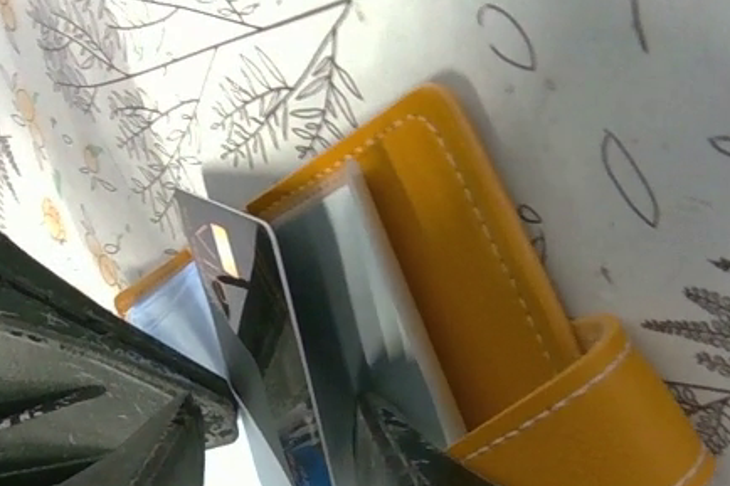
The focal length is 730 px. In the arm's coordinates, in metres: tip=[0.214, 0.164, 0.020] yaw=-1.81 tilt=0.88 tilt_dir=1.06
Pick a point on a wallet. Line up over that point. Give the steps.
Wallet: pixel (581, 439)
Spot straight below the gripper: (289, 400)
Offset right in the image ≈ 0.057 m
Offset up in the image ≈ 0.033 m, ignoring height (the point only appears below the landing spot because of the viewpoint)
Image right, in the arm's axes = (cos(yaw), sin(yaw)) = (cos(-1.81), sin(-1.81)) = (-0.237, -0.972)
Image up, in the arm's axes = (-sin(yaw), cos(yaw)) = (0.972, -0.237)
Move = offset right × image right + offset up × image up = 0.057 × (-0.237, -0.972) + 0.033 × (0.972, -0.237) = (0.019, -0.063) m
New position = tip + move = (0.214, 0.164) + (0.019, -0.063) = (0.233, 0.101) m
Distance to move = √(0.019² + (-0.063)²) = 0.066 m
Lined up already (within 0.02 m)? 0.066 ≥ 0.02, so no
